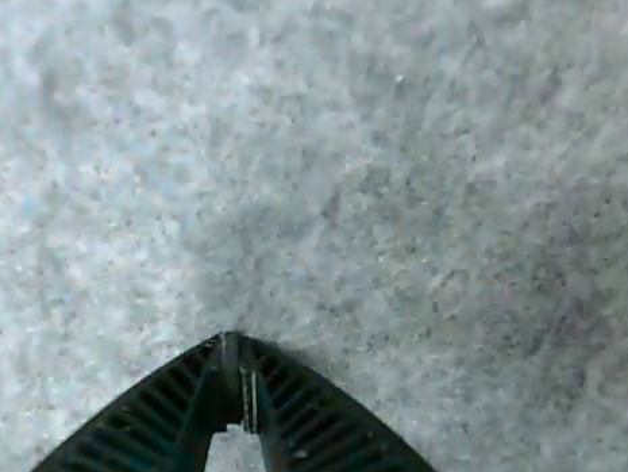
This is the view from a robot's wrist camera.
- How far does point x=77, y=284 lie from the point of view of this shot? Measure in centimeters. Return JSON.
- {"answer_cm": 13.0}
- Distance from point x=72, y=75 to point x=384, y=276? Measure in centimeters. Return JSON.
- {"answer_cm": 7.6}
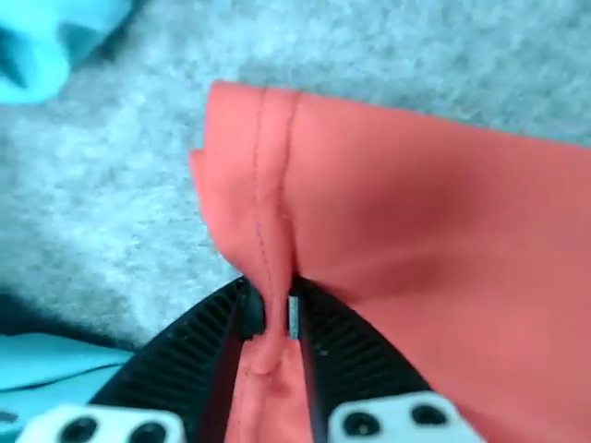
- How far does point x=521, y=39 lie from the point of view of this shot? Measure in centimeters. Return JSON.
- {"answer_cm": 8.6}
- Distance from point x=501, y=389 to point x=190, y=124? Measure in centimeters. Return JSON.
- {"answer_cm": 11.5}
